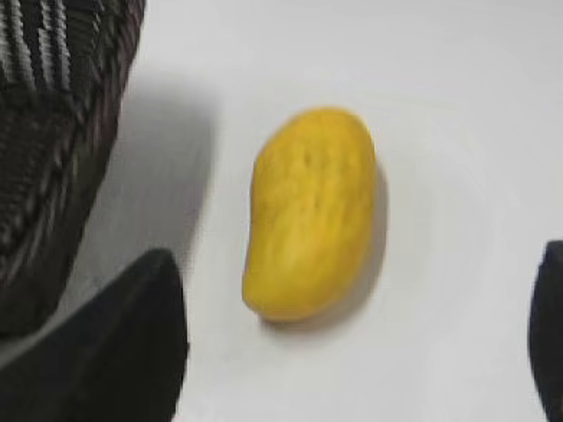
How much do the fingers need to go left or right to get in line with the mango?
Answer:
19 mm left
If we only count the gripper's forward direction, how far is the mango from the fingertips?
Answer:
178 mm
